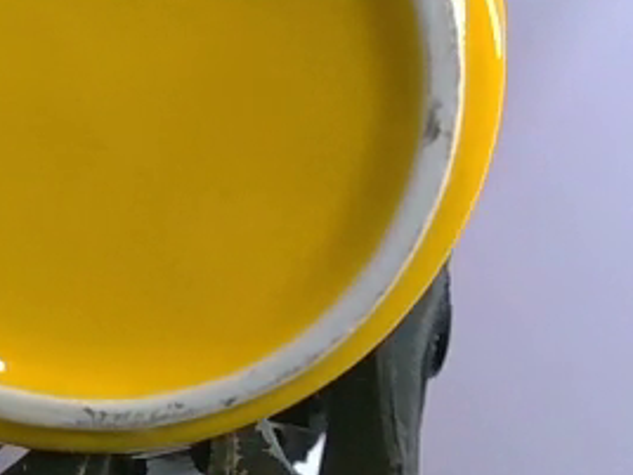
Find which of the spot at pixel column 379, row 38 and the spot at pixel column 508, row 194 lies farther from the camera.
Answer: The spot at pixel column 508, row 194.
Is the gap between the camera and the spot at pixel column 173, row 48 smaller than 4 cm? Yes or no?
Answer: No.
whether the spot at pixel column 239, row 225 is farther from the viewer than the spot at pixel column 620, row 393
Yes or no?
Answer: No.
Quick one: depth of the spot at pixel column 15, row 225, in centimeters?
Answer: 8.8 cm.
